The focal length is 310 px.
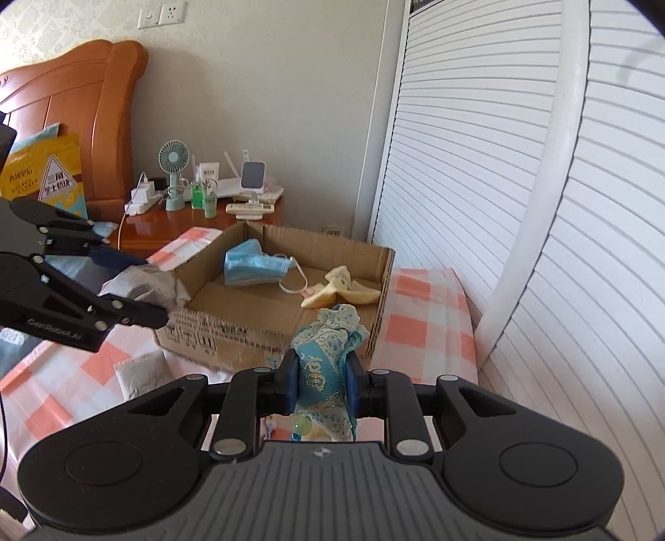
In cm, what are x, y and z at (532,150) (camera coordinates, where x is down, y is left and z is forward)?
(-19.4, -30.3, 34.1)

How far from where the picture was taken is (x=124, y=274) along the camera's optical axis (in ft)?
0.65

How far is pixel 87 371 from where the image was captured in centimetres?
28.8

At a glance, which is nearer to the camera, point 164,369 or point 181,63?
point 164,369

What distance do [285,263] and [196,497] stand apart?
1.253 feet

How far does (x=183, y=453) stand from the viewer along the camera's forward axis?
0.05 m

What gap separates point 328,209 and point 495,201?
0.75m

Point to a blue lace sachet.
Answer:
[326,366]

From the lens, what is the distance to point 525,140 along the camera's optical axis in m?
0.35

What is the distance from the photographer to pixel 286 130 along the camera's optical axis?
949mm

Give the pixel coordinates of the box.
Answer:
(374, 308)

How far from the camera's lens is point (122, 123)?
0.70 metres

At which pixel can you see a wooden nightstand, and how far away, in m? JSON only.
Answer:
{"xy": [166, 225], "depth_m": 0.759}

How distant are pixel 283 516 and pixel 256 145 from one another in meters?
1.08

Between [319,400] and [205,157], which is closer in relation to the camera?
[319,400]

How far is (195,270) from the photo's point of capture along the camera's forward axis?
1.303 ft

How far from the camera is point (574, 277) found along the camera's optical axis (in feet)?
0.82

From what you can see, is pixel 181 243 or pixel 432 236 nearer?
pixel 181 243

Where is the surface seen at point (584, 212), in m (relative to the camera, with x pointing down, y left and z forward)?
(-0.077, -0.278, 0.234)

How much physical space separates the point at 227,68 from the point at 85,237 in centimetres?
91.9
